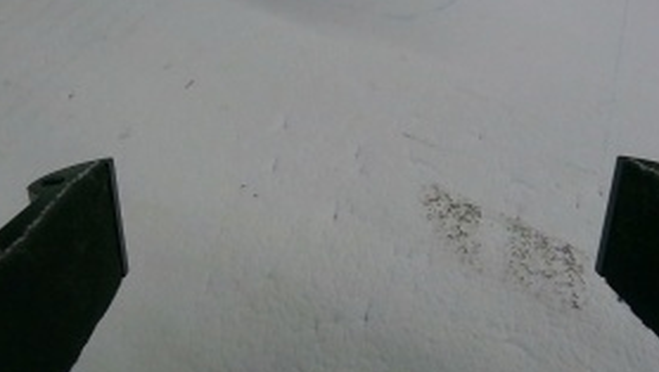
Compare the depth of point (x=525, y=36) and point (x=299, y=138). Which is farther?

Point (x=525, y=36).

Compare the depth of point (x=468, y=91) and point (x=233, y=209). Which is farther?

Point (x=468, y=91).

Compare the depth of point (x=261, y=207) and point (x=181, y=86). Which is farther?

Point (x=181, y=86).

